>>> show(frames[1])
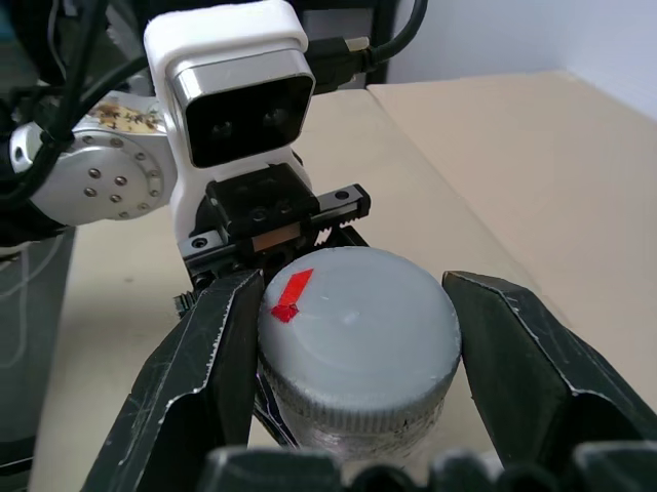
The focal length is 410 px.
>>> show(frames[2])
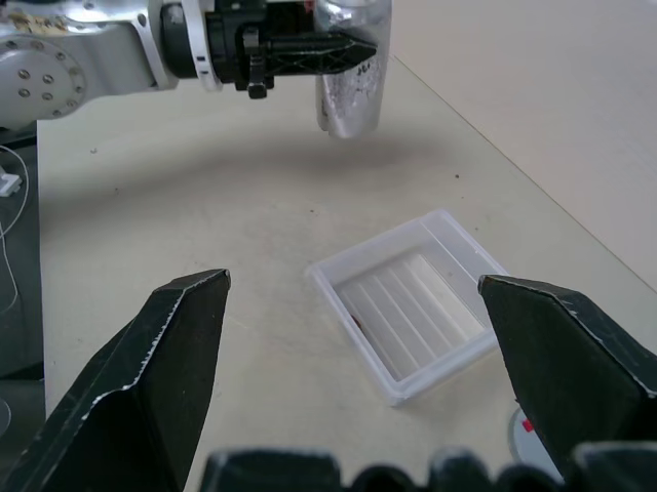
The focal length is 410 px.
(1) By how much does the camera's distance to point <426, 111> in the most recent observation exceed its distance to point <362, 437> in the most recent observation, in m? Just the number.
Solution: 0.191
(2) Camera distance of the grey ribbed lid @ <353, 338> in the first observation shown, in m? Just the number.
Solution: 0.086
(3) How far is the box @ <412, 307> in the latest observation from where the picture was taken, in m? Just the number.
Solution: 0.270
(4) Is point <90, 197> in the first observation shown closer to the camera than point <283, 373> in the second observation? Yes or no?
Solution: yes
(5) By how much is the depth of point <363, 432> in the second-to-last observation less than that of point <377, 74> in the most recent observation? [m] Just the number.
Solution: 0.200
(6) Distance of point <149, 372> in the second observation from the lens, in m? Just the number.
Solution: 0.061
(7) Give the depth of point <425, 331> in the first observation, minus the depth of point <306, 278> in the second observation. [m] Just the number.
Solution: -0.200
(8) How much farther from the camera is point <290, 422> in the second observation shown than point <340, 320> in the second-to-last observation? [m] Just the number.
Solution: 0.138
